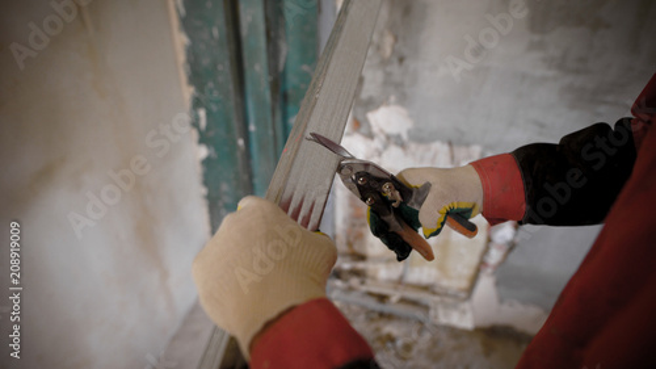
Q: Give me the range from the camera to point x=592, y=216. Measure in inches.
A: 19.3 in
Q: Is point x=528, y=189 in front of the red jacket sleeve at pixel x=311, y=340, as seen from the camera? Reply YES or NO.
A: NO
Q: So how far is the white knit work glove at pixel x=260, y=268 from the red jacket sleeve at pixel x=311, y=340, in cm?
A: 8.2 cm
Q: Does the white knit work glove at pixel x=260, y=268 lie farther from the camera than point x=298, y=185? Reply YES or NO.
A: NO
